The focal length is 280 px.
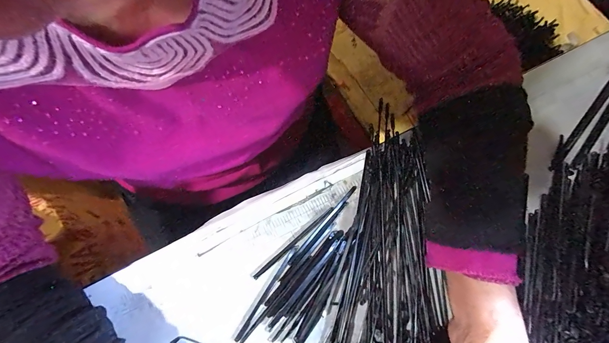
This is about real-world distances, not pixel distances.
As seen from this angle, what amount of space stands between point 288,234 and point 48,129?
0.202m

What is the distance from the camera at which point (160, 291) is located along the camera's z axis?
10.29 inches

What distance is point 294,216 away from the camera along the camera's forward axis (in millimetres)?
276

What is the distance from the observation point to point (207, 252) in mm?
268

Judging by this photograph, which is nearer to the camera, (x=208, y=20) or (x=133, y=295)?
(x=208, y=20)

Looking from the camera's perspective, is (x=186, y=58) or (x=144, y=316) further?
(x=144, y=316)

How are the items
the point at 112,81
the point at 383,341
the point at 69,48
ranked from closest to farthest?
the point at 69,48 < the point at 112,81 < the point at 383,341

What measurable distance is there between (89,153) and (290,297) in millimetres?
210

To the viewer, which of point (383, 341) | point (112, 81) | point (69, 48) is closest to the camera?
point (69, 48)

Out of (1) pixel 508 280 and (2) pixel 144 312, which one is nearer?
(1) pixel 508 280

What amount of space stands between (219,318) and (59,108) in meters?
0.213

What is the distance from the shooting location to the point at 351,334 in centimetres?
25.6

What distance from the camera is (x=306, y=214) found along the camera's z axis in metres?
0.277

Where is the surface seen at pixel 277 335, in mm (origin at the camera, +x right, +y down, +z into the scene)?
(-25, 152, 255)

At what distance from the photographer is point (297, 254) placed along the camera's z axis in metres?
0.267

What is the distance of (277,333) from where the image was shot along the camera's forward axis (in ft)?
0.837

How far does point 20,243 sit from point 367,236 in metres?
0.299

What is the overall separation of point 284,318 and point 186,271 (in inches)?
4.08

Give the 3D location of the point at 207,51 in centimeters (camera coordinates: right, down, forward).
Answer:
(-7.0, -8.6, 19.8)

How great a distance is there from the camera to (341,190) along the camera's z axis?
0.917 feet

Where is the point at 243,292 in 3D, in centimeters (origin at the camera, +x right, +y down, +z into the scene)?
(-5.8, 11.5, 26.2)

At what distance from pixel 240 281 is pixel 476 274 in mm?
198

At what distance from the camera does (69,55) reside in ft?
0.552
